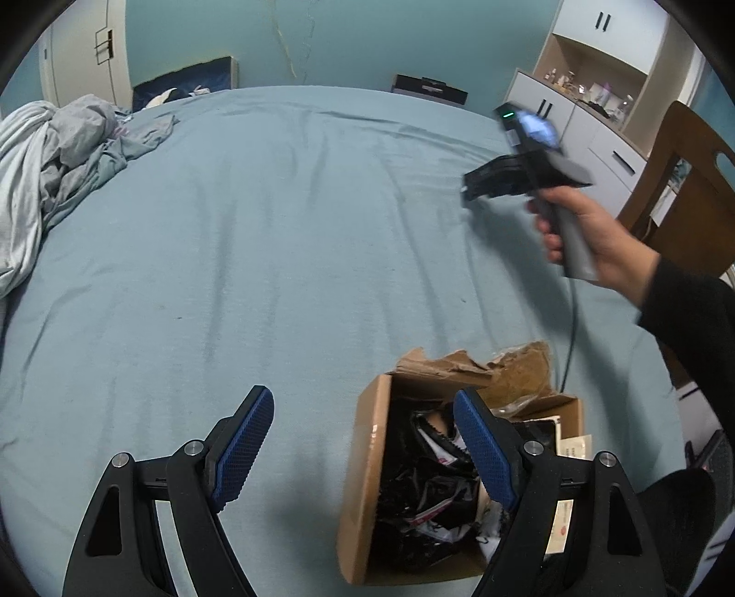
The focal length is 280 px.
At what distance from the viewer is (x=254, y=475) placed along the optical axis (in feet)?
0.586

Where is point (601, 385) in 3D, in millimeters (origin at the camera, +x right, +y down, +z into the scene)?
(312, 94, 270)

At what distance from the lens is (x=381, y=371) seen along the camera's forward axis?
0.240 metres

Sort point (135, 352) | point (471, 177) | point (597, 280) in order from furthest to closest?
point (471, 177)
point (597, 280)
point (135, 352)

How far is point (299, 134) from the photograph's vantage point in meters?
0.432

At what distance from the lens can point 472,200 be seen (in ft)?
1.229

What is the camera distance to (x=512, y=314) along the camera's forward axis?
29.9 centimetres

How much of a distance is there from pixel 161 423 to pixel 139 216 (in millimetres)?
289

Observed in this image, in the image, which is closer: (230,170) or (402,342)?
(402,342)

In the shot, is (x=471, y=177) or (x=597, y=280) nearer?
(x=597, y=280)

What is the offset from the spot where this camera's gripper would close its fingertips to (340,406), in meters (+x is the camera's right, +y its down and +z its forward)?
(-0.020, 0.039, 0.089)

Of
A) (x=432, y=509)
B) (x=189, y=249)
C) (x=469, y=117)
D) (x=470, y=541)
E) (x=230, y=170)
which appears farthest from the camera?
(x=469, y=117)

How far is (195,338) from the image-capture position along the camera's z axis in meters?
0.223

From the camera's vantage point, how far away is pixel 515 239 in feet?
1.224

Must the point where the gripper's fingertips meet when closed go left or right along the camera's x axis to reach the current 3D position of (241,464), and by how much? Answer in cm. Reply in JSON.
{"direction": "left", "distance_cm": 4.1}

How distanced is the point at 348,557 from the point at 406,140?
0.603 m

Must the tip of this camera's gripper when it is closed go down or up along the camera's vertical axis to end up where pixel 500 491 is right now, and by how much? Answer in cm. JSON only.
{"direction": "down", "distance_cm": 1.8}

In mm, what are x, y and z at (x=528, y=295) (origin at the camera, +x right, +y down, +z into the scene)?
(209, -23, 320)

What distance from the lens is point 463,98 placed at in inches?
47.32

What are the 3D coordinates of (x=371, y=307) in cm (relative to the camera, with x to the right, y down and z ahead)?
(0.6, -0.6, 27.1)

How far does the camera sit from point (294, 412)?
21.0 centimetres

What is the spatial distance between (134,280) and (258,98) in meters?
0.582

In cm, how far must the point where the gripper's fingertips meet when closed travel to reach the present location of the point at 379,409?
2.5

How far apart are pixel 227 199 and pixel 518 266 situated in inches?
15.69

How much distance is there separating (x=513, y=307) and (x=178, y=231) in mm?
413

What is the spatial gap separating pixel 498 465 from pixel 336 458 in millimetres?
155
